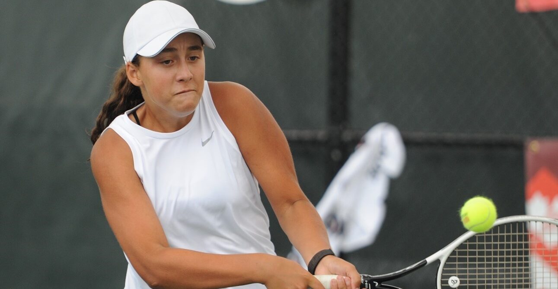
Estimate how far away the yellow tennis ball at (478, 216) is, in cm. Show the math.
Edge pixels: (459, 214), (497, 214)
True size ≈ 7.5 cm
Apparent size = 497 - 459 = 38 px
Focal length ≈ 5980 px
Distance from the camera = focal length * true size / apparent size = 5980 * 7.5 / 38 = 1180.3 cm
